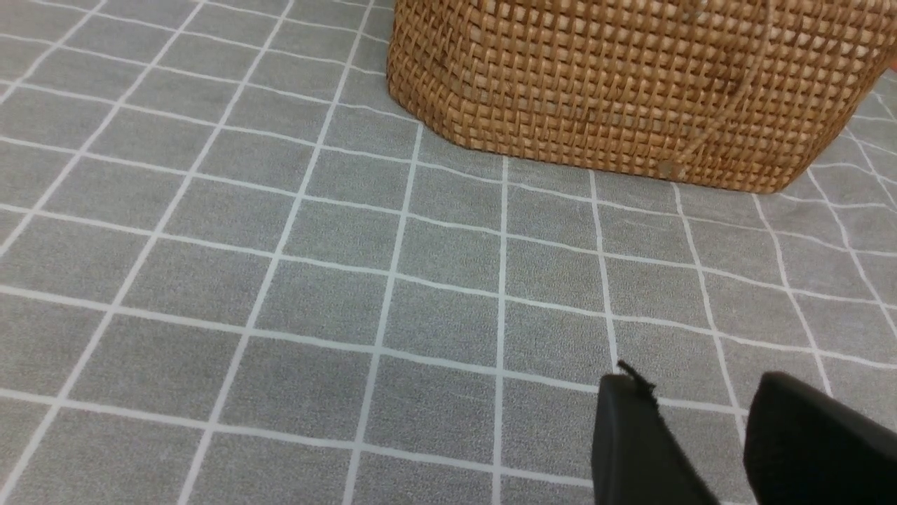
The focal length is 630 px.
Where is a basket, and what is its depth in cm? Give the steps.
Pixel: (696, 92)
Opposite edges: (392, 96), (863, 96)
Span in pixels = 863 − 392 = 471 px
True span ≈ 24.1 cm
Depth = focal length × true span / span in pixels = 630 × 24.1 / 471 = 32.2 cm
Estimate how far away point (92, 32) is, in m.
0.341
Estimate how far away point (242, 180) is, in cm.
28.5
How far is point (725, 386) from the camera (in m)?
0.259
